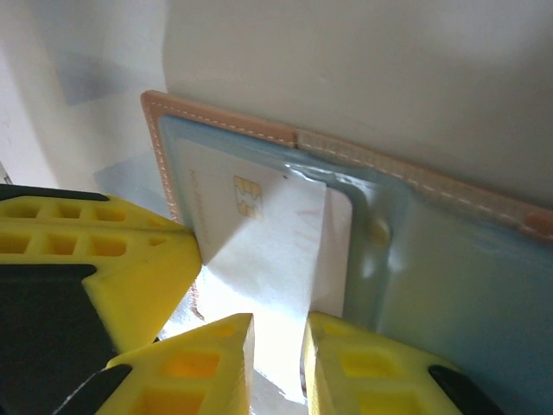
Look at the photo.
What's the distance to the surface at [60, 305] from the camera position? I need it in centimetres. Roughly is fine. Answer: around 8 cm
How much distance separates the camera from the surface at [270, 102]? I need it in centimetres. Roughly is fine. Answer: around 8 cm
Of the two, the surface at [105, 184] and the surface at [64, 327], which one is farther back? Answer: the surface at [105, 184]
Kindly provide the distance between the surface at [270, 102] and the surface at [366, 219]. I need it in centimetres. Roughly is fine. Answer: around 3 cm
